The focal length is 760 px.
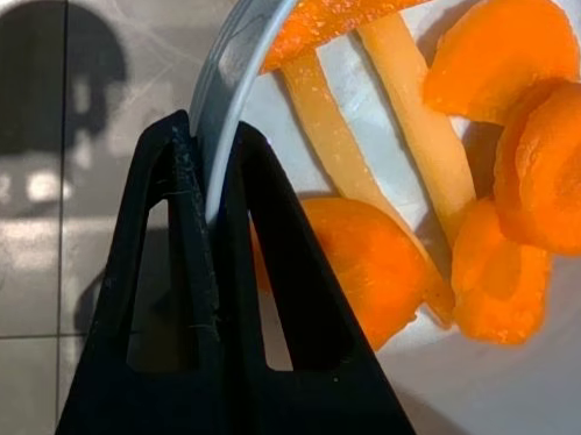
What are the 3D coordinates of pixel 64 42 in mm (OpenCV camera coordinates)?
(-210, -164, 677)

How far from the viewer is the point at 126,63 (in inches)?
27.79

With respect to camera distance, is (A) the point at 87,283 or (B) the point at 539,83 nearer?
(B) the point at 539,83

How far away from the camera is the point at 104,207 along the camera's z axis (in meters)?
0.735

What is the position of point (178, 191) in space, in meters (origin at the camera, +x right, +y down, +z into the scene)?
(-0.016, -0.004, 0.107)

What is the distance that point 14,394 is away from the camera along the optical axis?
29.50 inches

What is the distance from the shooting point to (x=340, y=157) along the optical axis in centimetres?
15.1

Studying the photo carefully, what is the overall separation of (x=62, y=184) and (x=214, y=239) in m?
0.644

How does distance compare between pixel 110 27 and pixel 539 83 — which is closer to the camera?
pixel 539 83

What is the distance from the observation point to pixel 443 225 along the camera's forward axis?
0.540ft

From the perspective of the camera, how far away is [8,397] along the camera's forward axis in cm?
74.7

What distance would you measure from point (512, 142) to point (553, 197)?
12 mm

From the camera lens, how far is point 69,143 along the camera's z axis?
70.4 centimetres

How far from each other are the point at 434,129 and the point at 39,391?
69.7cm

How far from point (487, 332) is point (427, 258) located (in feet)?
0.066

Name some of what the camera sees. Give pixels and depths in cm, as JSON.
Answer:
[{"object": "scraps", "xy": [508, 133], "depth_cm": 15.5}]

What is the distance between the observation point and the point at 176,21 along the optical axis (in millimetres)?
715
